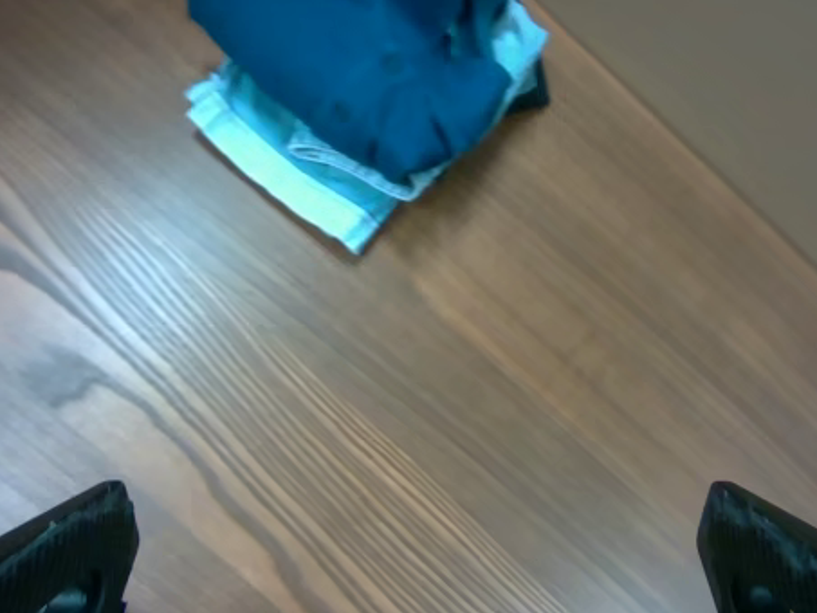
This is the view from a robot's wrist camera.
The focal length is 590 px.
Find the left/right offset of the blue fabric located at column 339, row 42 relative to the tips of the gripper. Reply in plain English.
The lateral move that lines the hand up with the blue fabric located at column 339, row 42 is 6.5 centimetres left.
Does pointing the jaws straight at the blue fabric located at column 339, row 42 require an upward or a downward shift in the gripper camera image? Reply in plain English.
In the wrist camera image, pointing straight at the blue fabric located at column 339, row 42 requires the gripper to move up.
The blue fabric located at column 339, row 42 — how far ahead of the fingertips along the approach axis? Reply in plain English.
In the pointing direction, the distance still to close between the jaws and the blue fabric located at column 339, row 42 is 42.5 centimetres.
